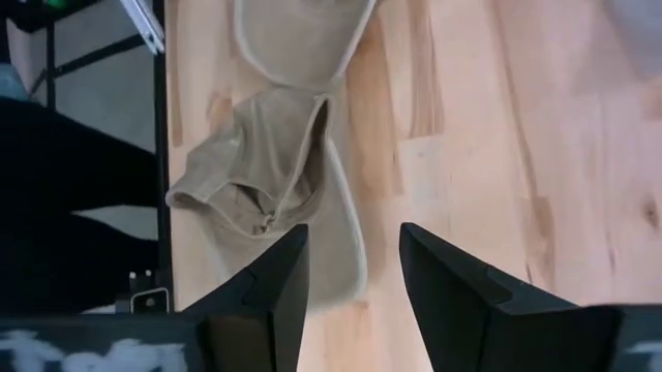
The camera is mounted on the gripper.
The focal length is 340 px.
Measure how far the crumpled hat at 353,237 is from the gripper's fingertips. 20.8 cm.
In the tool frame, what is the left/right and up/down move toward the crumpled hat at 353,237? Right by 1.1 cm and down by 10.0 cm.
